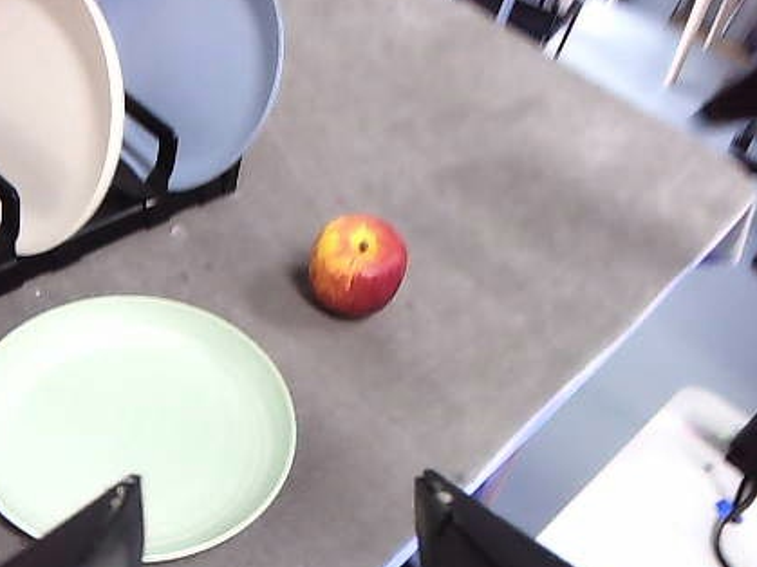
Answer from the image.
### Taking the blue plate @ (196, 46) as the reference point, is the cream-white plate @ (18, 91) to the right or to the left in the picture?
left

### In the displayed image, does the red apple lie down or up relative to the blue plate @ (196, 46)?
down

### In the picture, would the red apple be moved right or left to get to the green plate @ (130, 423)?
left

### Is the red apple slimmer than 5cm? (Y/N)
N

